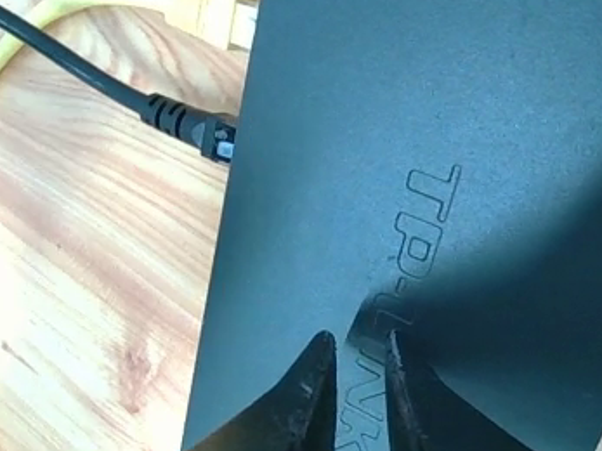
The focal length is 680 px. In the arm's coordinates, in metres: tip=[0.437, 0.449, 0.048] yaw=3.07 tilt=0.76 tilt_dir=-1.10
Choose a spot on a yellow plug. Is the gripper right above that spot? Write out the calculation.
Yellow plug: at (219, 16)
Going straight down, the gripper lands at: (365, 341)
Error right in the picture ≈ -0.041 m
Error up in the picture ≈ 0.071 m
Picture right, in the arm's axes = (cos(yaw), sin(yaw)) = (cos(3.07), sin(3.07)) = (-0.997, 0.072)
Picture up, in the arm's axes = (-sin(yaw), cos(yaw)) = (-0.072, -0.997)
Move = error right × picture right + error up × picture up = -0.041 × (-0.997, 0.072) + 0.071 × (-0.072, -0.997) = (0.036, -0.074) m
New position = tip + move = (0.437, 0.449) + (0.036, -0.074) = (0.473, 0.375) m
Length of the move = √(0.036² + (-0.074)²) = 0.082 m
Lined up (within 0.02 m)? 0.082 ≥ 0.02, so no
